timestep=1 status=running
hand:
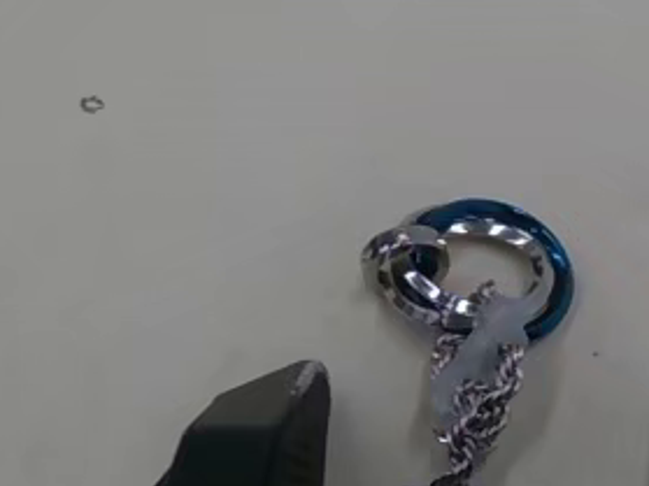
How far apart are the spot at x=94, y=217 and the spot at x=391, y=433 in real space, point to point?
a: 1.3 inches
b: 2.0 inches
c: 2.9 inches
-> b
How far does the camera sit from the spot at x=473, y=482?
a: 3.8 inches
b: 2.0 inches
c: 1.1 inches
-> a
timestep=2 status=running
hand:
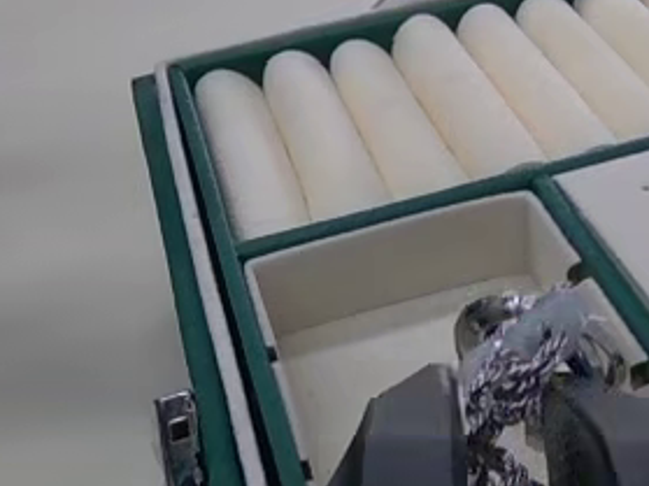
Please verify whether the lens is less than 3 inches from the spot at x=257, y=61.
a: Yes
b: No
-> b
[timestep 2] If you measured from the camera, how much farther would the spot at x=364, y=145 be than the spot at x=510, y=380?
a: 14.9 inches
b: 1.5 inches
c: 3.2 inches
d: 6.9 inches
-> c
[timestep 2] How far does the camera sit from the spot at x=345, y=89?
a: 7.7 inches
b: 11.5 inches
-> a
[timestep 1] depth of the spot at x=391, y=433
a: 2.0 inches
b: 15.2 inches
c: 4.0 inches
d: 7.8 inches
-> c
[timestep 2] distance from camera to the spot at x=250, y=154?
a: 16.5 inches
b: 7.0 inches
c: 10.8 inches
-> b
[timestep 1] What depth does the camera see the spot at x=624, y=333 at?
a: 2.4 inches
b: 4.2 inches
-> b
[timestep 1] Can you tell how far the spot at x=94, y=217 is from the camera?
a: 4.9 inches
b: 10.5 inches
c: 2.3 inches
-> a
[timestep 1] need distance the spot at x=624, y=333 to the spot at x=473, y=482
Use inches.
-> 1.1 inches
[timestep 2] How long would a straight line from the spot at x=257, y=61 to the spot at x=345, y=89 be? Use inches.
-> 0.9 inches
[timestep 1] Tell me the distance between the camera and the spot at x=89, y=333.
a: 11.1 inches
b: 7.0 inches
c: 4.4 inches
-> c
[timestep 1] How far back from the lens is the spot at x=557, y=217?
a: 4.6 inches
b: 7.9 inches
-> a
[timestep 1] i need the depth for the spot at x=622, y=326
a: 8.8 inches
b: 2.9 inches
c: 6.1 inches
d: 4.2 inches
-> d
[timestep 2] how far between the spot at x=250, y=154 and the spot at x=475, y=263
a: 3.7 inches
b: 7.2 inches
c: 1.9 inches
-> c
